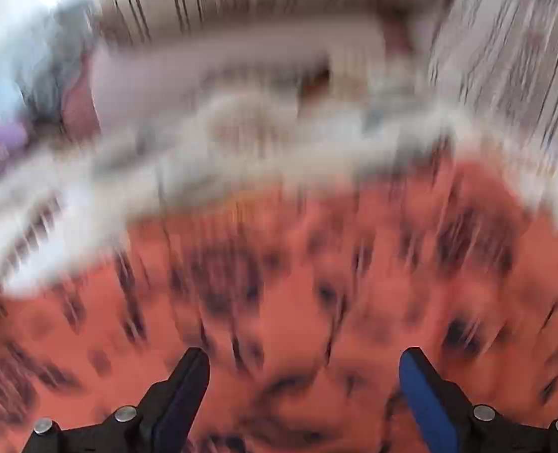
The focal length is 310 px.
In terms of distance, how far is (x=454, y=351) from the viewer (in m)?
0.130

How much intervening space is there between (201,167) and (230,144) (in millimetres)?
52

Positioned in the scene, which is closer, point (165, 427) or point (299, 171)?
point (165, 427)

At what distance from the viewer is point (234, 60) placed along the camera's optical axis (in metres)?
0.501

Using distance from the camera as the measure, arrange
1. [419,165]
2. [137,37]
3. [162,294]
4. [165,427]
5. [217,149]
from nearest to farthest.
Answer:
[165,427], [162,294], [419,165], [217,149], [137,37]

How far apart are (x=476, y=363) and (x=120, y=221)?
29.7 centimetres

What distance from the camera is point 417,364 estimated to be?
86 millimetres

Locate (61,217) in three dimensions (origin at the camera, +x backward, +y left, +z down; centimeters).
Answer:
(-28.4, 24.5, -2.0)

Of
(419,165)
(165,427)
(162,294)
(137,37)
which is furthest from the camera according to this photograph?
(137,37)

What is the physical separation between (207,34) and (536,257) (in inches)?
23.09

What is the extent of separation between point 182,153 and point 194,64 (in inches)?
10.35

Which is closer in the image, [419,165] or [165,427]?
[165,427]

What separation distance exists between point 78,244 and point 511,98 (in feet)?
2.069

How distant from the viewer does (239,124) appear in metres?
0.386

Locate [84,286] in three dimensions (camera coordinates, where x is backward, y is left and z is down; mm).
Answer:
(-192, 145, 39)

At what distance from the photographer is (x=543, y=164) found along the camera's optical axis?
0.282 metres

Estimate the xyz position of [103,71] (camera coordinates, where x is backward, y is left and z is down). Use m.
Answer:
(-0.463, 0.335, -0.305)

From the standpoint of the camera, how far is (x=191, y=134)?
1.258ft

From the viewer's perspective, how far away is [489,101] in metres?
0.412

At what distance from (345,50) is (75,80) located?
51.6 centimetres

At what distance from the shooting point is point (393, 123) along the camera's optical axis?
14.07 inches

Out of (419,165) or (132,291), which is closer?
(132,291)

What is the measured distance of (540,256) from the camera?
169 millimetres
